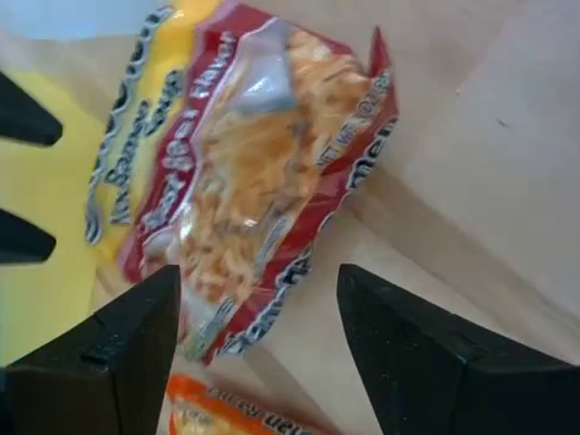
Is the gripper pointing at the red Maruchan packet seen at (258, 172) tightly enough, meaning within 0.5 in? no
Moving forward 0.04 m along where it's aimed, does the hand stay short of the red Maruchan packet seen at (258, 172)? no
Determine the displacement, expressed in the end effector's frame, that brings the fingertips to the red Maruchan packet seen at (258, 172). left: 0.1 in, up: 1.1 in and forward: 0.9 in
